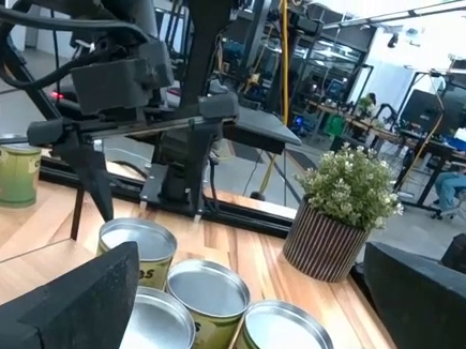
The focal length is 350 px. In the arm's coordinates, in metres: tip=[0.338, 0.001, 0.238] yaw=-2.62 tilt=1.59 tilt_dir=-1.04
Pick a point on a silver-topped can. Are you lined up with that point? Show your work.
Silver-topped can: pixel (139, 230)
Going straight down, the gripper lands: below the image
Offset right in the image ≈ -0.060 m
Offset up in the image ≈ 0.191 m
Image right, in the arm's axes = (cos(yaw), sin(yaw)) = (cos(-2.62), sin(-2.62)) = (-0.867, -0.498)
Image up, in the arm's axes = (-sin(yaw), cos(yaw)) = (0.498, -0.867)
Move = offset right · image right + offset up · image up = -0.060 · (-0.867, -0.498) + 0.191 · (0.498, -0.867) = (0.147, -0.136) m
Goal = tip + move = (0.338, 0.001) + (0.147, -0.136) = (0.485, -0.135) m
Length of the move = √(0.147² + (-0.136)²) = 0.200 m
Lined up (within 0.02 m)? 0.200 ≥ 0.02, so no
